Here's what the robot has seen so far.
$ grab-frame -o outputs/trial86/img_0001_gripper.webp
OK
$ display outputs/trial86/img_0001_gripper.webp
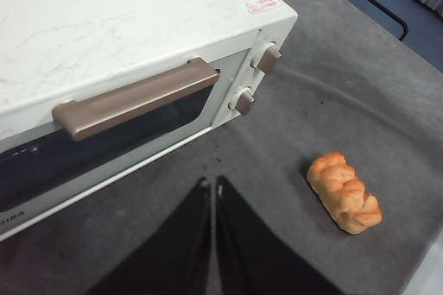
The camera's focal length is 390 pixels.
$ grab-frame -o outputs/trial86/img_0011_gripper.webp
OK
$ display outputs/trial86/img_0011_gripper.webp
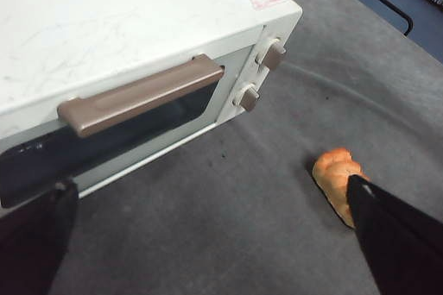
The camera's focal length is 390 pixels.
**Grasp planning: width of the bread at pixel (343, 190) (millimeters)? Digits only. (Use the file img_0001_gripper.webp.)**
60

